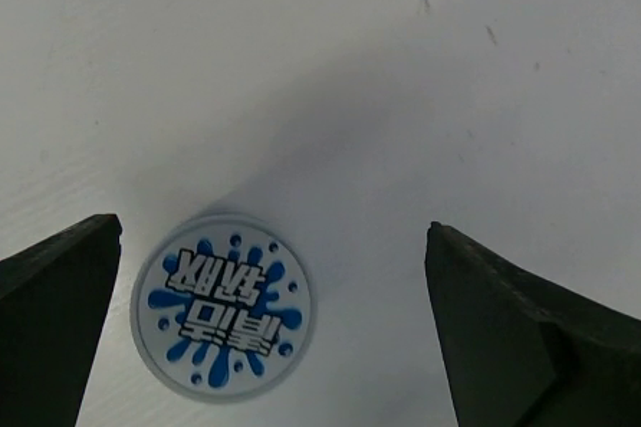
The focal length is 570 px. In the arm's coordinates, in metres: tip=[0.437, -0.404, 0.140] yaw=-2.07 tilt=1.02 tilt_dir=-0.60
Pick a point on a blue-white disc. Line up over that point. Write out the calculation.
Blue-white disc: pixel (223, 302)
Where the gripper would land: (253, 235)
Offset right in the image ≈ -0.010 m
Offset up in the image ≈ -0.022 m
Image right, in the arm's axes = (cos(yaw), sin(yaw)) = (cos(-2.07), sin(-2.07)) = (-0.479, -0.878)
Image up, in the arm's axes = (-sin(yaw), cos(yaw)) = (0.878, -0.479)
Move = offset right × image right + offset up × image up = -0.010 × (-0.479, -0.878) + (-0.022) × (0.878, -0.479) = (-0.015, 0.019) m
Goal = tip + move = (0.437, -0.404) + (-0.015, 0.019) = (0.422, -0.385) m
Length of the move = √((-0.015)² + 0.019²) = 0.024 m
Lined up to begin with (within 0.02 m)? 0.024 ≥ 0.02, so no
